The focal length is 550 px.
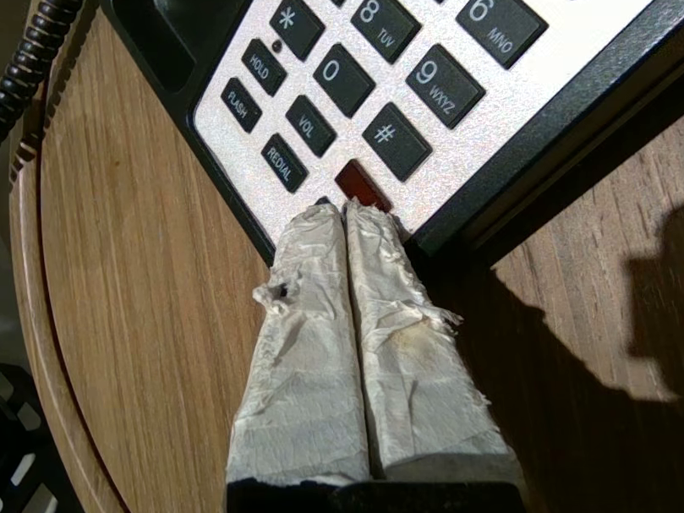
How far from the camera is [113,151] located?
23.3 cm

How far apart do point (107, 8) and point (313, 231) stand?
13.3 cm

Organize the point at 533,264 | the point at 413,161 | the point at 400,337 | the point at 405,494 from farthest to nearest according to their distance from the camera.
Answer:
the point at 533,264
the point at 413,161
the point at 400,337
the point at 405,494

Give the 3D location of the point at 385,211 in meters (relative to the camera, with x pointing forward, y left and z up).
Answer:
(0.126, -0.010, 0.010)

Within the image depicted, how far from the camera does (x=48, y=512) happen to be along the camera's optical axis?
1.451ft

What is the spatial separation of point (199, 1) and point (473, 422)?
0.521 ft

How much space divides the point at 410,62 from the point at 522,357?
0.082 meters

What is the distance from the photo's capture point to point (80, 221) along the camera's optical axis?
0.814 ft

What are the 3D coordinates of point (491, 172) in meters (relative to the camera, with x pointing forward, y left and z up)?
(0.112, -0.030, 0.017)

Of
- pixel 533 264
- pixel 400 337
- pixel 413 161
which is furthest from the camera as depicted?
pixel 533 264

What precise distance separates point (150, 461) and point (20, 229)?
14.0 centimetres

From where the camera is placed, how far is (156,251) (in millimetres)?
221

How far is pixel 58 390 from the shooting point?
0.832 ft

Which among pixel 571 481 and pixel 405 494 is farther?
pixel 571 481

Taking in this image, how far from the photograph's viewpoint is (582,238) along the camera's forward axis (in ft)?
0.451

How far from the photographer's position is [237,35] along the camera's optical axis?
0.148 meters

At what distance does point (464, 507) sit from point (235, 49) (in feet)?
0.423

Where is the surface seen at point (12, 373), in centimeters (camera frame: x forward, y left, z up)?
(48.5, 31.3, -11.2)

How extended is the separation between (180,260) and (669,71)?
0.557 ft

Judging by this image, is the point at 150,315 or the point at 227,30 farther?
the point at 150,315

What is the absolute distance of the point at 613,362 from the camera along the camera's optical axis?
0.445 feet

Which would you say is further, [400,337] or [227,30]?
[227,30]

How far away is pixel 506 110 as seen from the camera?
10.8 centimetres
